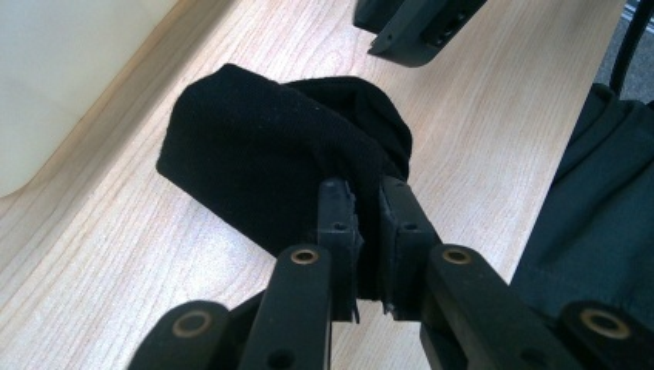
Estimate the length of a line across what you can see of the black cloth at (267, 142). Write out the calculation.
Real size ≈ 5.9 cm
Opposite edges: (179, 100), (377, 196)
Apparent size = √((377 − 179)² + (196 − 100)²) = 220 px
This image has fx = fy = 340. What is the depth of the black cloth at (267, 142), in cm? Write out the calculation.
Depth = focal length × real size ÷ apparent size = 340 × 5.9 ÷ 220 = 9.1 cm
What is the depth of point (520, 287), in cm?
21.4
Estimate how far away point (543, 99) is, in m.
0.184
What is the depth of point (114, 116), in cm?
16.1
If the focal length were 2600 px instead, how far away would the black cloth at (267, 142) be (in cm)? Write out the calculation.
Depth = focal length × real size ÷ apparent size = 2600 × 5.9 ÷ 220 = 69.7 cm
